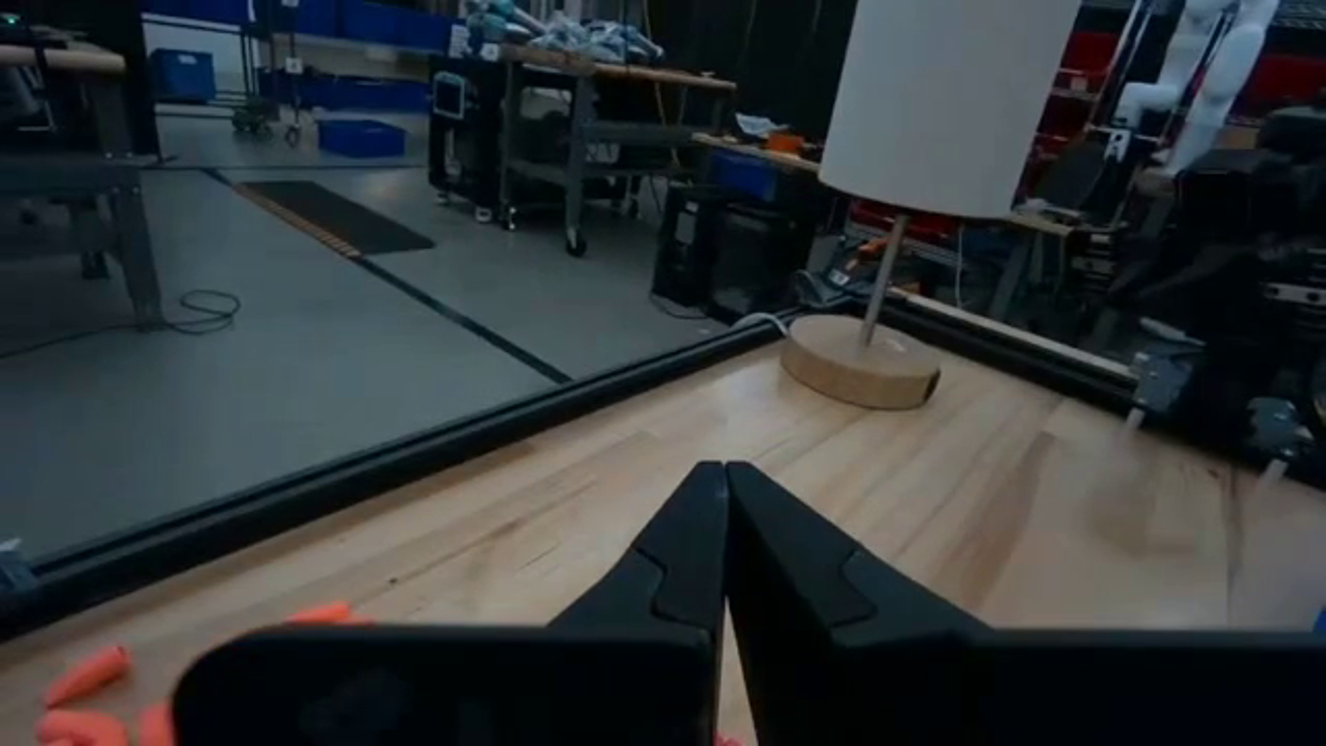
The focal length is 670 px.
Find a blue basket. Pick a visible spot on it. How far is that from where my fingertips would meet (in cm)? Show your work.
Where the fingertips would meet: at (729, 497), depth: about 11.0 cm
Blue basket: at (361, 137), depth: about 476.8 cm
Ahead = object depth - fingertip depth = 476.8 - 11.0 = 465.8 cm
Right of the fingertips: about -219.7 cm
Down from the fingertips: about -174.7 cm
Straight-line distance = sqrt(ahead^2 + right^2 + down^2) = sqrt(465.8^2 + (-219.7)^2 + (-174.7)^2) = 543.8 cm
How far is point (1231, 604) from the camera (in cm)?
39.6
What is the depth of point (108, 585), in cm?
28.1
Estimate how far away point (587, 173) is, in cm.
379.6
